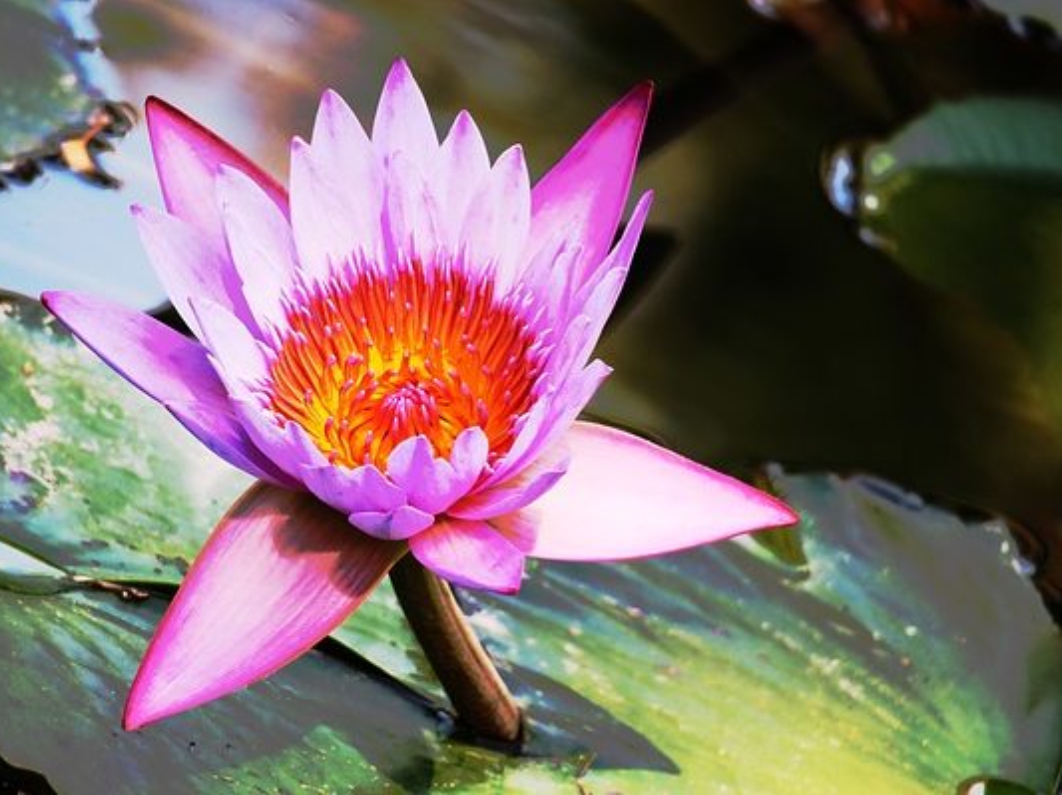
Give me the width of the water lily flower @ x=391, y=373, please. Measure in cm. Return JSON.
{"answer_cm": 10.7}

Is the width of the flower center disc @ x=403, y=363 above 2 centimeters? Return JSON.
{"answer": true}

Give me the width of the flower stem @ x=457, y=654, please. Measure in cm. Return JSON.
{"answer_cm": 0.8}

